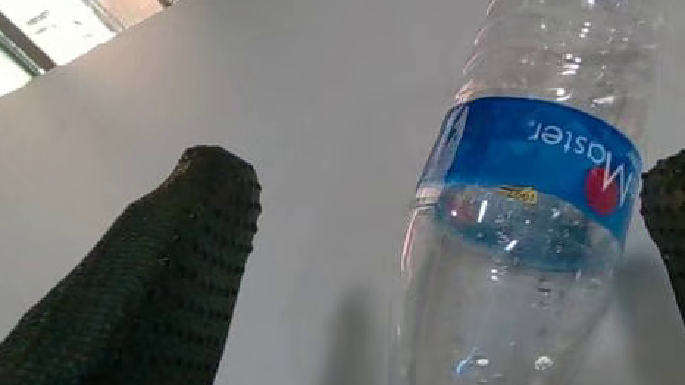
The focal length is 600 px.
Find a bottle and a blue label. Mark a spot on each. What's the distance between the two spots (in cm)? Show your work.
Bottle: at (531, 175), depth ≈ 12.4 cm
Blue label: at (522, 146), depth ≈ 12.7 cm
Gap in the image plane ≈ 0.6 cm
Depth gap = 12.7 − 12.4 = 0.3 cm
Straight-line distance = √(gap in the image plane² + depth gap²) = √(0.6² + 0.3²) = 0.7 cm
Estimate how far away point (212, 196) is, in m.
0.081
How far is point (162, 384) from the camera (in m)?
0.066
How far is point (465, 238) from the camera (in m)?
0.125
